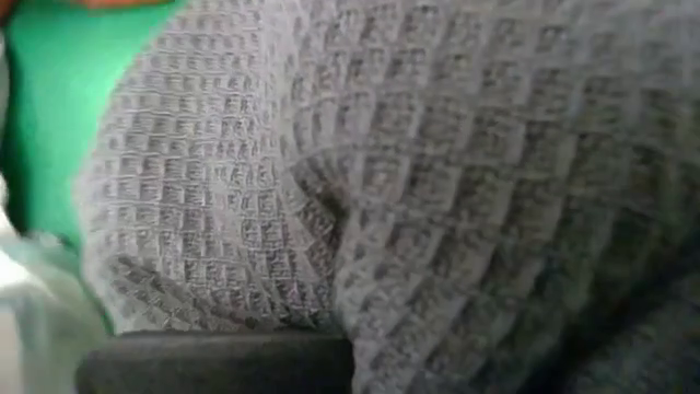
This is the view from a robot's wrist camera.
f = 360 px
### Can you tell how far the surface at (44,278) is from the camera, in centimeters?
19.3 centimeters.

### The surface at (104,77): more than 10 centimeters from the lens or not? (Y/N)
Y.

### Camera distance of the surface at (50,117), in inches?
9.5 inches.

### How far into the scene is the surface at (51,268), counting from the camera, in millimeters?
207 millimeters.

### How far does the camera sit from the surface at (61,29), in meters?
0.250 meters.

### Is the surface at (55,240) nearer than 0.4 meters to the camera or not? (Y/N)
Y.

